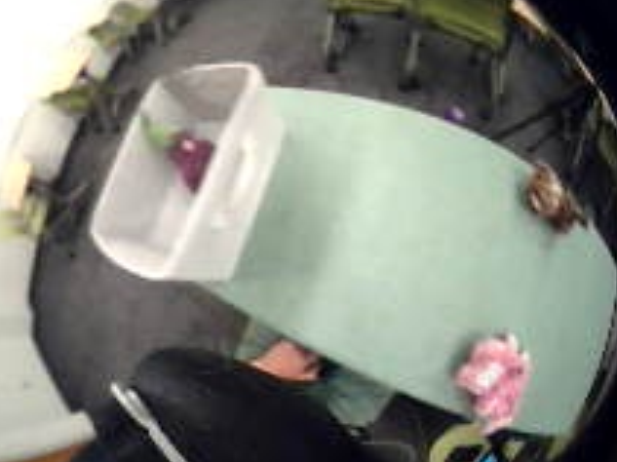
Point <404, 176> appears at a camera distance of 40 cm.
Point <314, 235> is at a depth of 39 cm.
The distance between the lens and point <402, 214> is 39 cm.
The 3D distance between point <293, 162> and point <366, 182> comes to 13 cm.
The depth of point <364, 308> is 37 cm.
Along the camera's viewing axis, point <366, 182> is 40 cm out.
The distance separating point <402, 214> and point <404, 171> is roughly 8 cm.
